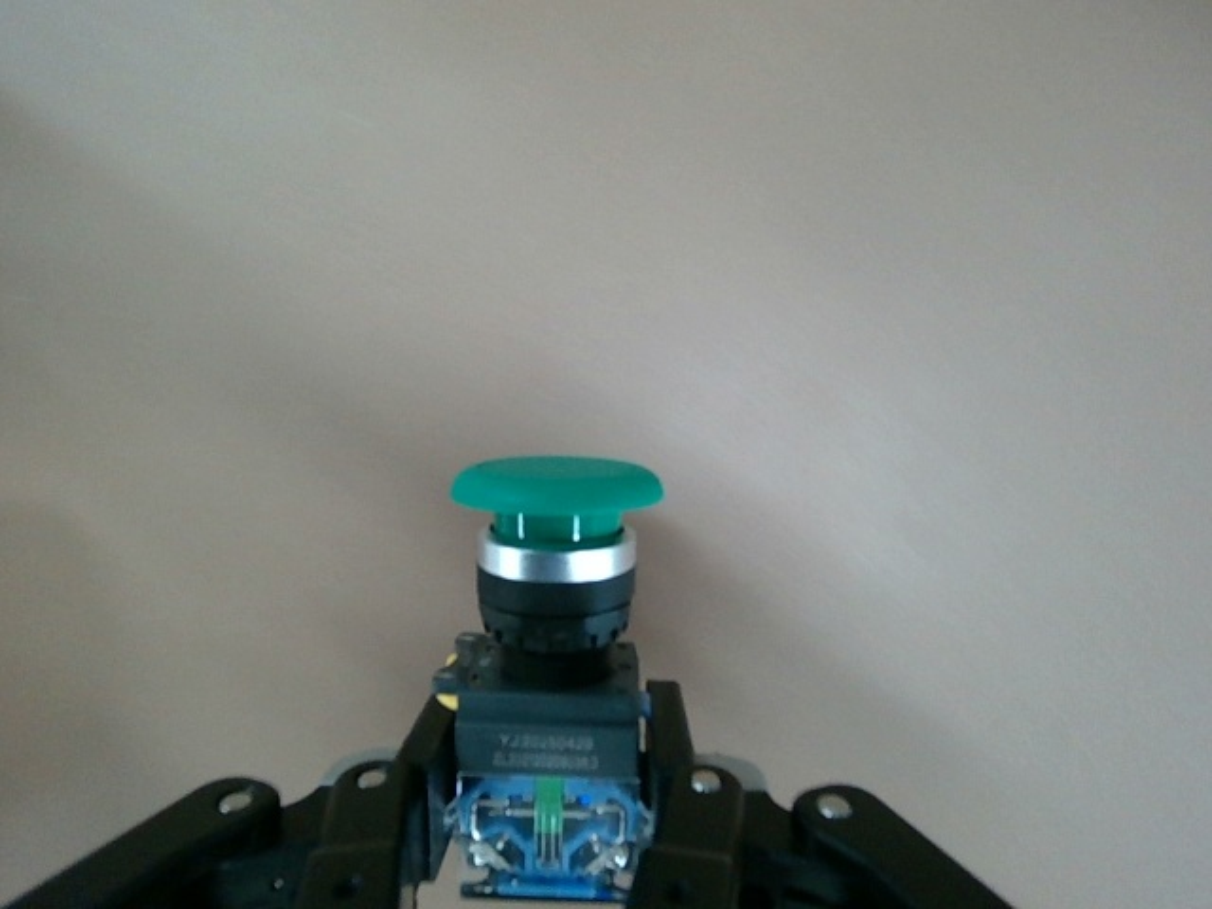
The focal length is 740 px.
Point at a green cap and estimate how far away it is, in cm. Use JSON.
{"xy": [550, 500], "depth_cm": 13.1}
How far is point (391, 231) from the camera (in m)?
0.28
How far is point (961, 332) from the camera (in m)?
0.26
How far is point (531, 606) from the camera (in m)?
0.13
